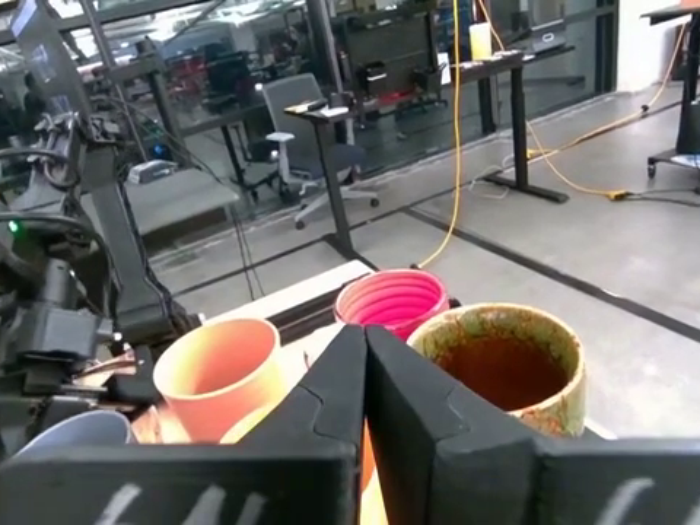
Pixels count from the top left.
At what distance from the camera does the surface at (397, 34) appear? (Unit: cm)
233
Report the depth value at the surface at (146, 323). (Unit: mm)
671
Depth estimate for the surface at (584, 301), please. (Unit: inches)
89
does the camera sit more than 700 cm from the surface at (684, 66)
no
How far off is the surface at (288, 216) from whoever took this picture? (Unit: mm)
4028
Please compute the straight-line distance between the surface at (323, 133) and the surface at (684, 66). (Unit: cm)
237
